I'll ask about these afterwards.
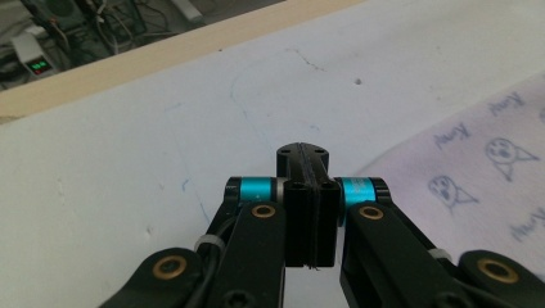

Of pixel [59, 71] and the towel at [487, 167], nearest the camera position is the towel at [487, 167].
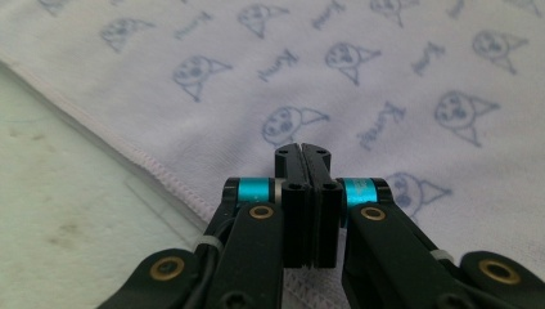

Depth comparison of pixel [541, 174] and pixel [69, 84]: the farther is pixel [69, 84].
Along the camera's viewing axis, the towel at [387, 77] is 13.8 centimeters out.
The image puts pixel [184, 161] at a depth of 11.2 centimeters.
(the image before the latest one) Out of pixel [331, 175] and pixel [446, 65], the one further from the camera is pixel [446, 65].
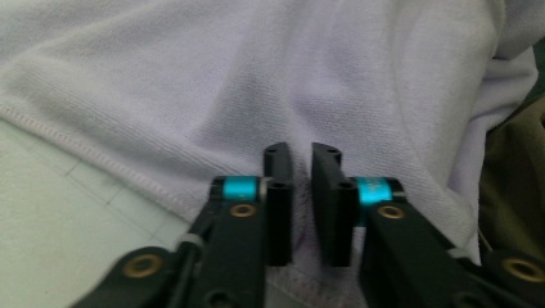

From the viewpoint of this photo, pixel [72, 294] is 9.5 centimeters away.
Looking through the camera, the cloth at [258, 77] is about 11.4 centimeters away.
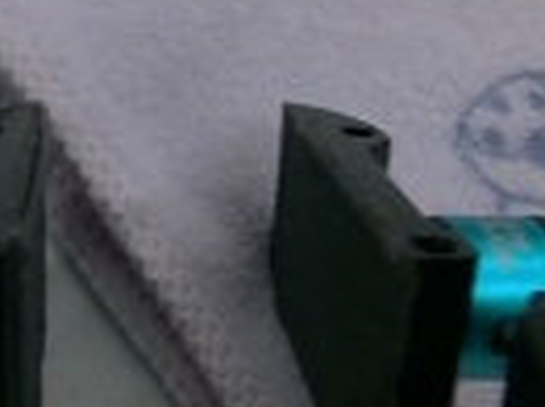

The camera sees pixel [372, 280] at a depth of 7.8 centimeters.
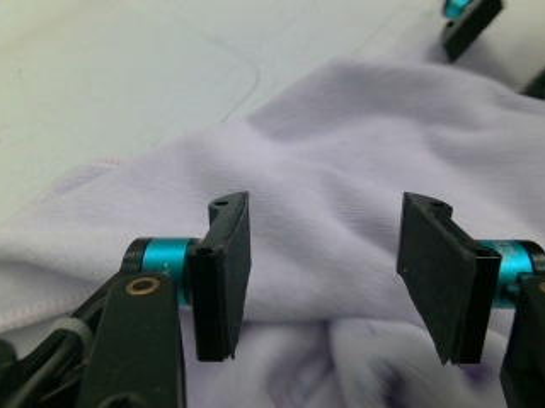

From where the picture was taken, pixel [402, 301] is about 15.3 centimeters away.
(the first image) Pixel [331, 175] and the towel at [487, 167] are 9.6 centimeters apart.
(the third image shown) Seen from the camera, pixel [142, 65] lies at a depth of 13.2 centimeters.
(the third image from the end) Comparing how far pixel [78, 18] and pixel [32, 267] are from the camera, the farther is pixel [78, 18].
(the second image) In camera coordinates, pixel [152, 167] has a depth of 12.4 centimeters.
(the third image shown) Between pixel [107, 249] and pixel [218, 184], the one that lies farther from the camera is pixel [107, 249].
